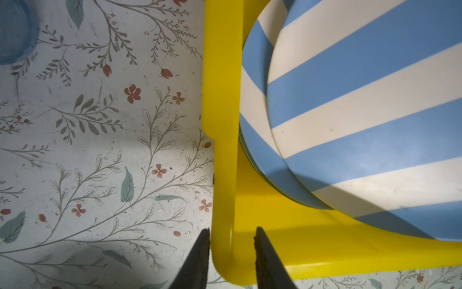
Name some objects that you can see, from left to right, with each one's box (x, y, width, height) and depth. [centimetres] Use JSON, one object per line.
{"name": "yellow plastic tray", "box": [202, 0, 260, 285], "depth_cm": 11.0}
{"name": "blue and white striped plate", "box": [240, 0, 90, 209], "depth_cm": 14.2}
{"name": "blue and white striped plate", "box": [268, 0, 194, 241], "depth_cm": 10.5}

